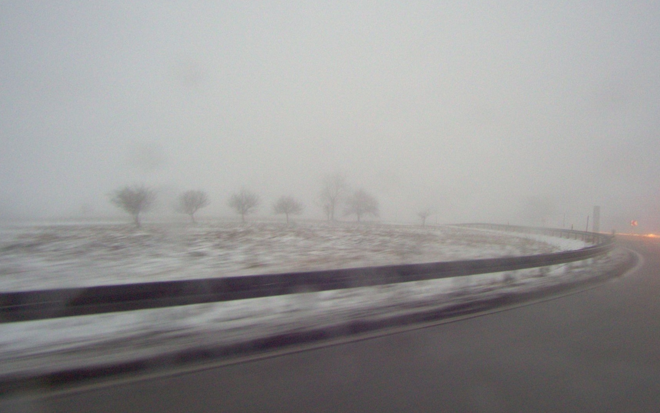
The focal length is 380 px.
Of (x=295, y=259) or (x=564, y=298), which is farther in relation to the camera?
(x=295, y=259)

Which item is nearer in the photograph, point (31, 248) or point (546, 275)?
point (546, 275)

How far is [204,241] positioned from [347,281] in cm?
1540

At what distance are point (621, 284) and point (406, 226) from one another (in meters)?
6.46

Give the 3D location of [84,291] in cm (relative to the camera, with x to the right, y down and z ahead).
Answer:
(-470, 157, 750)

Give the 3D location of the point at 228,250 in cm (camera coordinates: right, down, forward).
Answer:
(-435, 181, 1661)

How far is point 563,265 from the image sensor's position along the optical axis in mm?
12892

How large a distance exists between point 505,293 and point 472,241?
16.2 meters

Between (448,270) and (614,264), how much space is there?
9.72m

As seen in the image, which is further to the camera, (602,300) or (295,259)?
(295,259)

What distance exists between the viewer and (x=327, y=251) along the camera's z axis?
1569cm

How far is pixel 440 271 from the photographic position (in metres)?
7.20

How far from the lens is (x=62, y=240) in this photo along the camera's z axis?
19.6 metres

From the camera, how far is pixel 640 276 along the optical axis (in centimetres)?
1055

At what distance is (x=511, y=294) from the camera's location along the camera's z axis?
775 centimetres

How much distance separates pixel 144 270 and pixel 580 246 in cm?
1397

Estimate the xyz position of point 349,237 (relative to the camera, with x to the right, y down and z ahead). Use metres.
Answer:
(1.32, 2.05, 25.74)

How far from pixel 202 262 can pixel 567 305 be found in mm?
9855

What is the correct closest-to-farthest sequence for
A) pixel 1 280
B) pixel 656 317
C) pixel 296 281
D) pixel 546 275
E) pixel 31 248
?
pixel 296 281 → pixel 656 317 → pixel 1 280 → pixel 546 275 → pixel 31 248

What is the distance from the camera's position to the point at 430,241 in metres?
20.8

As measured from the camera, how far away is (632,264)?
13647 millimetres

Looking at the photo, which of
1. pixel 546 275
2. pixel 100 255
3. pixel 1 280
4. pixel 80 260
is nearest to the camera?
pixel 1 280

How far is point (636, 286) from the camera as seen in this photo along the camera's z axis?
29.9 ft
